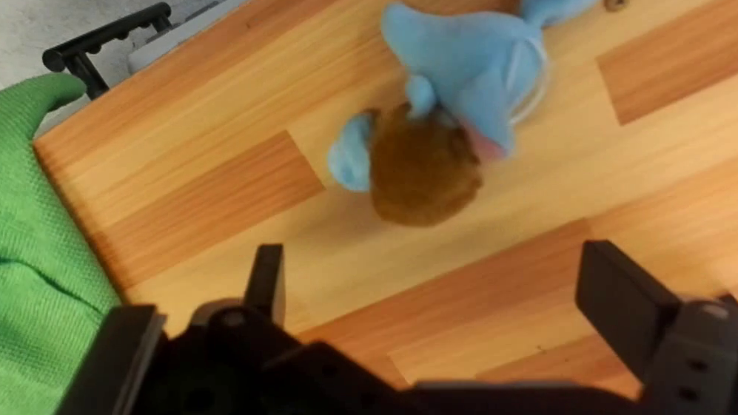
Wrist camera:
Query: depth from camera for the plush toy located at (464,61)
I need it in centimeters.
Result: 16.7 centimeters
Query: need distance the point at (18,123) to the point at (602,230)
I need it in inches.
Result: 9.4 inches
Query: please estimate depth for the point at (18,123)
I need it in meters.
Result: 0.218 meters
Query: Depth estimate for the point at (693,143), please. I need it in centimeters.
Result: 19.8 centimeters
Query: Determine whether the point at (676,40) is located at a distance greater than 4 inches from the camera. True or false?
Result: true
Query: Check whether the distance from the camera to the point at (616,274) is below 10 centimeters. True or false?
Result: false
